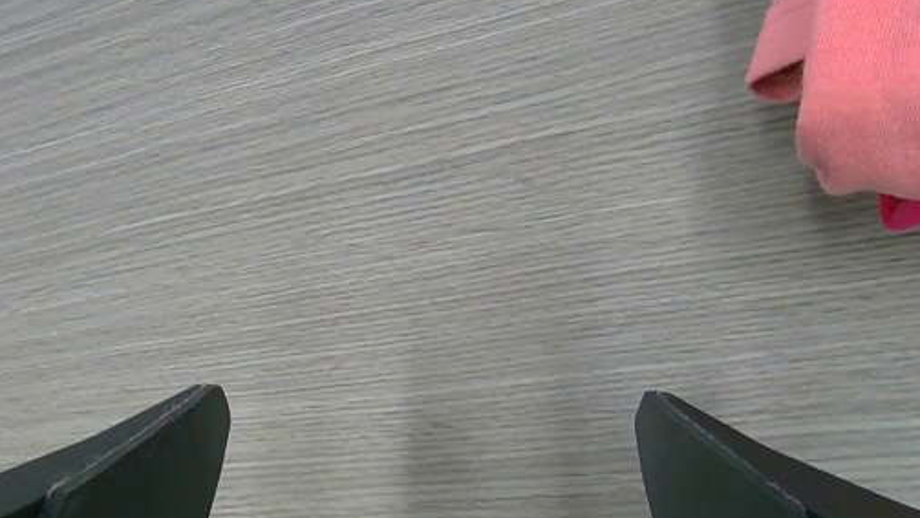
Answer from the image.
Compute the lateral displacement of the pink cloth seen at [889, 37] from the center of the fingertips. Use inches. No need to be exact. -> Right by 3 in.
